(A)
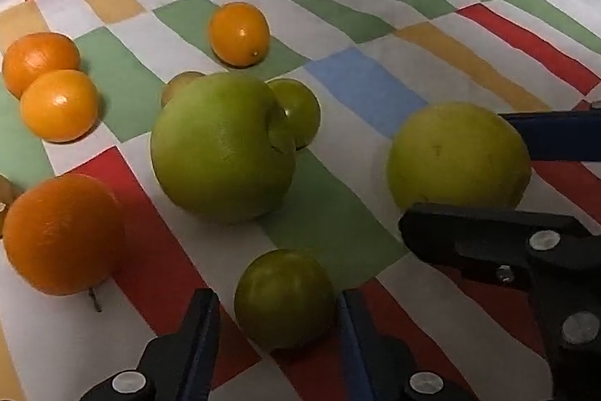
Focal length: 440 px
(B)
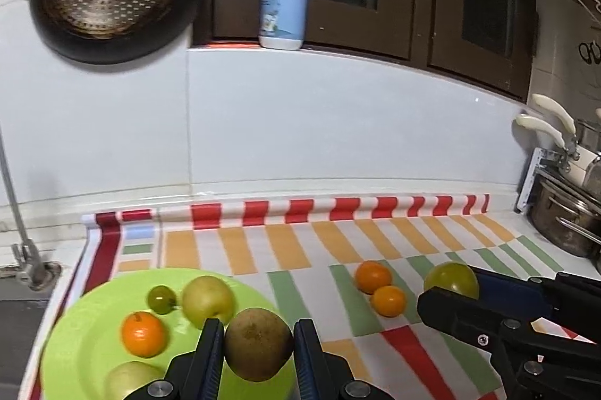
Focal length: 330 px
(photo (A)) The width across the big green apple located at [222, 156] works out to 4.6cm.
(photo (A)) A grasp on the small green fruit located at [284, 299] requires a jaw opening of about 2.8cm.
